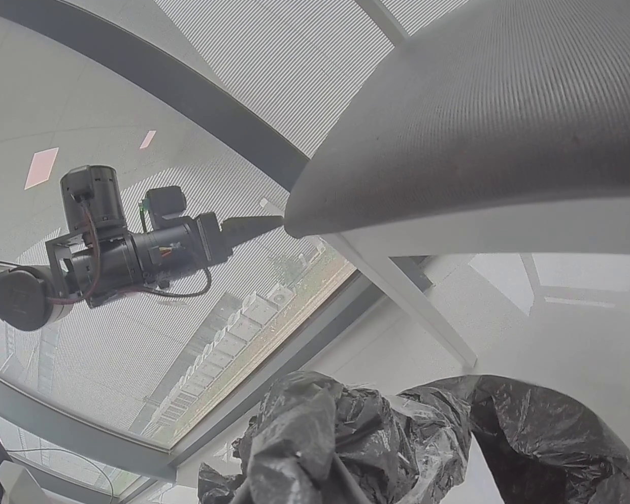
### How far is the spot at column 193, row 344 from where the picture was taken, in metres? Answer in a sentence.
The spot at column 193, row 344 appears at a camera distance of 0.796 m.

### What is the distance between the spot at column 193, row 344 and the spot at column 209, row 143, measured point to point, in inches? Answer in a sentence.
The spot at column 193, row 344 and the spot at column 209, row 143 sit about 25.0 in from each other.

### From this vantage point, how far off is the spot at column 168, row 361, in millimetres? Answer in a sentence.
The estimated depth of the spot at column 168, row 361 from the camera is 806 mm.

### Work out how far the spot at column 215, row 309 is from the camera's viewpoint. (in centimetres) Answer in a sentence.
The spot at column 215, row 309 is at a depth of 73.1 cm.

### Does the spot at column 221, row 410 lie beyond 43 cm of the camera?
Yes

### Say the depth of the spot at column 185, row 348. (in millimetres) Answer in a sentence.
The distance from the camera to the spot at column 185, row 348 is 797 mm.

